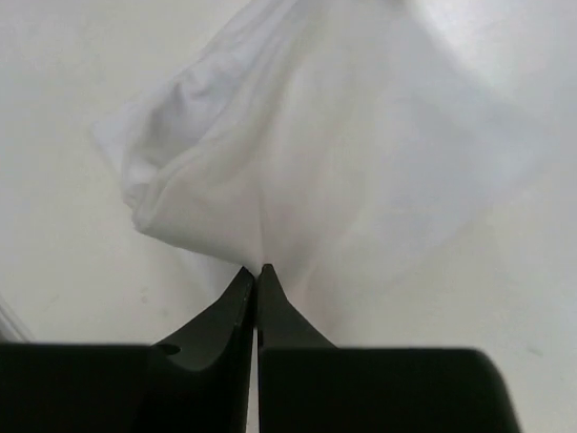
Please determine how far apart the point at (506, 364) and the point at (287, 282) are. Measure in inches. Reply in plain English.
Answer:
The estimated distance from the point at (287, 282) to the point at (506, 364) is 6.0 inches.
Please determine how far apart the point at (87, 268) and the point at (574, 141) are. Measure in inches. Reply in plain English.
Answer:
The estimated distance from the point at (574, 141) to the point at (87, 268) is 12.1 inches.
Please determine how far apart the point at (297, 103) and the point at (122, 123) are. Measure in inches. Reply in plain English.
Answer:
The estimated distance from the point at (122, 123) to the point at (297, 103) is 4.2 inches.
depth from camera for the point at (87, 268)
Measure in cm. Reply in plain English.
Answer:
From where the picture was taken, the point at (87, 268) is about 27.4 centimeters away.
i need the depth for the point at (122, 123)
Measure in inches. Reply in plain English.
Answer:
The range from the camera to the point at (122, 123) is 9.7 inches.
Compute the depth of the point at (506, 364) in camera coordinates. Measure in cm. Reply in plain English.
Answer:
The point at (506, 364) lies at roughly 26.3 centimeters from the camera.
